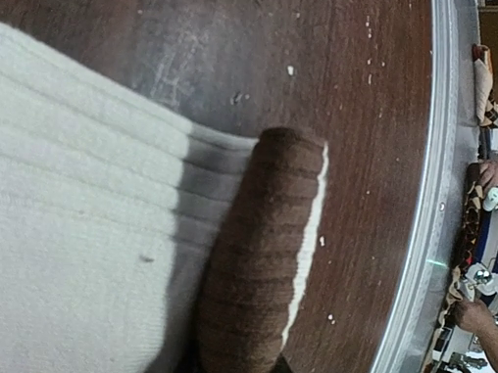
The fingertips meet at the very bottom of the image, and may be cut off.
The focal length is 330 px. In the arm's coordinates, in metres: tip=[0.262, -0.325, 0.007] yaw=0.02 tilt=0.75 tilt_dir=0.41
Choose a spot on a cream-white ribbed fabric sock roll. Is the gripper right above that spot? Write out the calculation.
Cream-white ribbed fabric sock roll: at (68, 203)
Spot straight below the gripper: (217, 347)
Gap right in the picture ≈ -0.041 m
Gap up in the picture ≈ 0.054 m
Picture right, in the arm's axes = (cos(yaw), sin(yaw)) = (cos(0.02), sin(0.02)) = (1.000, 0.020)
Picture up, in the arm's axes = (-sin(yaw), cos(yaw)) = (-0.020, 1.000)
Move = gap right × picture right + gap up × picture up = -0.041 × (1.000, 0.020) + 0.054 × (-0.020, 1.000) = (-0.042, 0.053) m
Target = tip + move = (0.262, -0.325) + (-0.042, 0.053) = (0.220, -0.272) m
Length of the move = √((-0.042)² + 0.053²) = 0.068 m
Lined up (within 0.02 m)? 0.068 ≥ 0.02, so no
